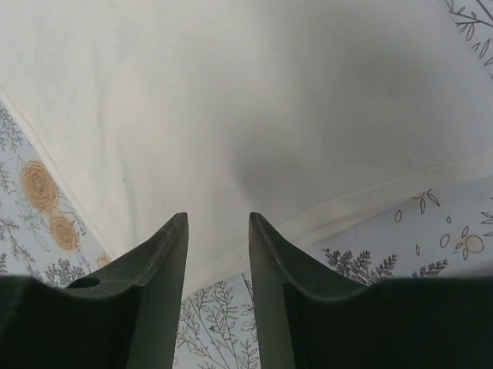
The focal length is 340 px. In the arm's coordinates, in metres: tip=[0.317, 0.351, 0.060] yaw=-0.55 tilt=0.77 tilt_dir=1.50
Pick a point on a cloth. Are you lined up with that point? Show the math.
Cloth: pixel (309, 97)
Where the gripper would land if it went straight down: (249, 197)
Gap right in the picture ~ 0.030 m
Gap up in the picture ~ 0.055 m
Picture right, in the arm's axes = (cos(yaw), sin(yaw)) = (cos(-0.55), sin(-0.55)) = (0.853, -0.523)
Picture up, in the arm's axes = (-sin(yaw), cos(yaw)) = (0.523, 0.853)
Move = gap right * picture right + gap up * picture up = 0.030 * (0.853, -0.523) + 0.055 * (0.523, 0.853) = (0.054, 0.031) m
Goal = tip + move = (0.317, 0.351) + (0.054, 0.031) = (0.371, 0.382) m
Distance to move = sqrt(0.054**2 + 0.031**2) = 0.062 m
Lined up (within 0.02 m)? 0.062 >= 0.02, so no
